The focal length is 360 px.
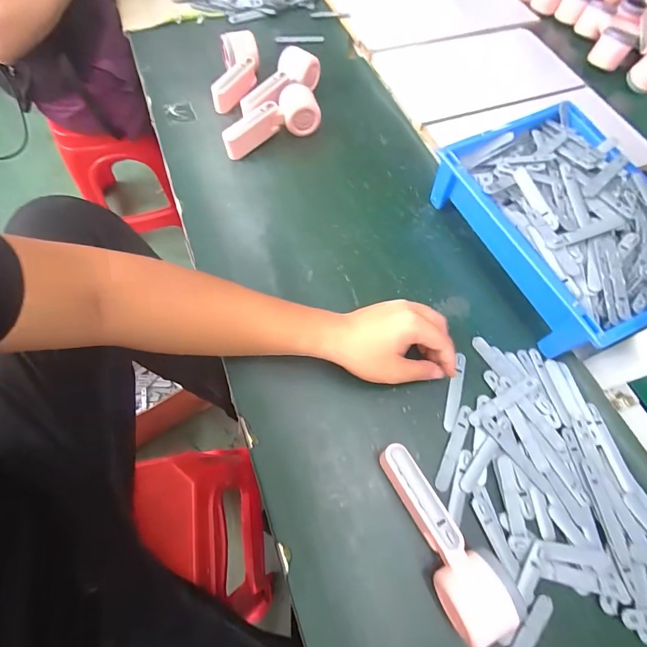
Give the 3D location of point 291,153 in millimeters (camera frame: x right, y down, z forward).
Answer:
(-53, -280, 593)

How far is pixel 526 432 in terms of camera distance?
397 mm

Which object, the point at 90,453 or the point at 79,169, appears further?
the point at 79,169

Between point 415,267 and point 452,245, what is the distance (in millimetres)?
70

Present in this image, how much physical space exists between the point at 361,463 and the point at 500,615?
0.538 feet

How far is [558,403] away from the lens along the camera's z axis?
1.351 feet

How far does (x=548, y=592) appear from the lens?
33.9cm

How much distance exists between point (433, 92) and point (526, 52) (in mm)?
170

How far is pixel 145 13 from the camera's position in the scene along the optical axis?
2.442 feet

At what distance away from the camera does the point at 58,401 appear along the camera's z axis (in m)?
0.427

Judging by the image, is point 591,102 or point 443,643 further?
point 591,102

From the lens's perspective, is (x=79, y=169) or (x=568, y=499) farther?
(x=79, y=169)

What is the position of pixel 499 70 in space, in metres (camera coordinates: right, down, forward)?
(0.331, -0.477, 0.676)

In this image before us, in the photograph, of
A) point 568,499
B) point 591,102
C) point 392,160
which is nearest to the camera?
point 568,499

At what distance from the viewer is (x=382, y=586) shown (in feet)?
1.099

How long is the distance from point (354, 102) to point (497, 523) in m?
0.672

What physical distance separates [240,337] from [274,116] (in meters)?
0.394

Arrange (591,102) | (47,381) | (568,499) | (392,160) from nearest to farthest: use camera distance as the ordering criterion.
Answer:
(568,499)
(47,381)
(392,160)
(591,102)

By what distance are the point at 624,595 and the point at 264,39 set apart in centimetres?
99.1

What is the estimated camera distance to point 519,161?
1.516 feet

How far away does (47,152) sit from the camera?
1.714 m

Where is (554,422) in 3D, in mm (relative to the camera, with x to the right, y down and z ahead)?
(258, 111, 402)

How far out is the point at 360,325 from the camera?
0.367 meters
